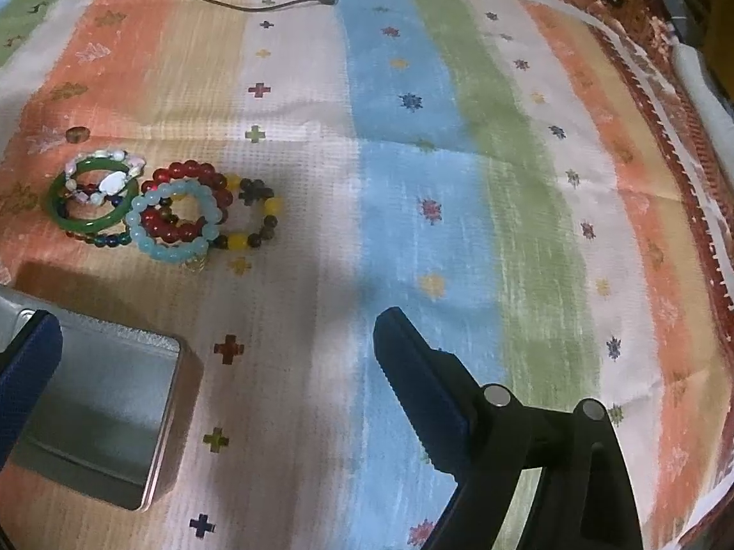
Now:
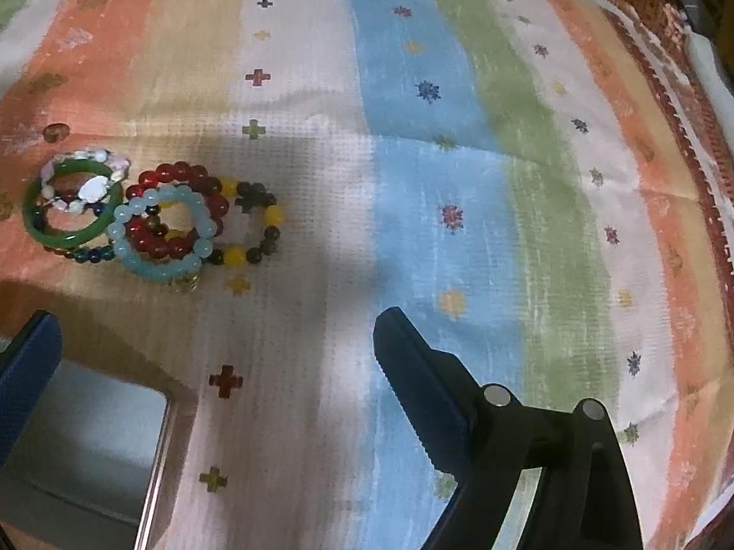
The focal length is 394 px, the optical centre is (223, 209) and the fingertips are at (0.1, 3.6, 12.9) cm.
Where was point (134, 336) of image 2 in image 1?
[146, 310]
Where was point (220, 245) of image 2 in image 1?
[224, 231]
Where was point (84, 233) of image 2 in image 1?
[103, 221]
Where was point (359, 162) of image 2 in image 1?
[347, 161]
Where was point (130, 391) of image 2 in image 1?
[141, 359]
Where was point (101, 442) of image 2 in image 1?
[112, 407]
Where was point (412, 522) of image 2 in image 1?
[401, 485]
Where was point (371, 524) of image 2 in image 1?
[362, 482]
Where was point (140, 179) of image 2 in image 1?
[154, 175]
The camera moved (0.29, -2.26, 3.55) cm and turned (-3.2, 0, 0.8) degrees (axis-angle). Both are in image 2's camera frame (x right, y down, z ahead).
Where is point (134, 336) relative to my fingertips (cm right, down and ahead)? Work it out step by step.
Match in image 1: (146, 310)
Lens distortion: too large to triangulate
Depth by eye ≈ 22.4 cm
Right of the camera ≈ -5.4 cm
Down from the camera ≈ 7.7 cm
From the fingertips = (right, down, depth) - fingertips = (-5.4, 7.7, 22.4) - (0.1, 3.6, 12.9) = (-5.5, 4.1, 9.5) cm
Is that point where the fingertips would close? no
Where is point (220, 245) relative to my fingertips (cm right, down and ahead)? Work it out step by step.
Match in image 1: (224, 231)
Lens distortion: small
Corrected for the turn = (224, 231) rotated by (3.2, 0, -0.8) degrees = (224, 209)
Parallax in y = 209 - 245 = -36 px
Pixels from centre = 209 - 209 = 0 px
Depth = (focal length * move down - pixels from centre * move ahead) / parallax = (394 * (-2.26) - 0 * 3.55) / (-36) = (-890.44 - 0) / (-36) = -890.44 / (-36) = 24.7 cm
Right of the camera = (x - centre x) * depth / focal length = (220 - 223) * 24.7 / 394 = -0.2 cm
Down from the camera = (y - centre y) * depth / focal length = (245 - 209) * 24.7 / 394 = 2.3 cm
From the fingertips = (right, down, depth) - fingertips = (-0.2, 2.3, 24.7) - (0.1, 3.6, 12.9) = (-0.3, -1.3, 11.8) cm
Is that point where the fingertips would close? no
